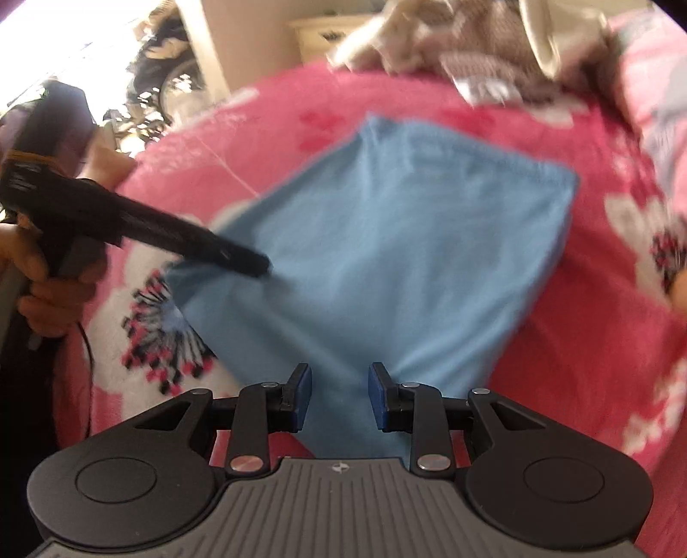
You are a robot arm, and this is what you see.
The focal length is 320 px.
Operator: How far away does the spot at (606, 353) sit from the point where this was shot? Report lengths in cm.
Robot: Approximately 15.2 cm
Operator: Would you say the spot at (342, 207) is behind the spot at (357, 371), depth-wise, from the camera's view? (yes/no)
Robot: Yes
Operator: What's the camera's distance to the spot at (149, 264)? Report lengths in cm.
Robot: Approximately 27.4 cm
Operator: Could you estimate how far the spot at (493, 90) is from the camera? Report lengths in cm.
Robot: Approximately 38.5 cm
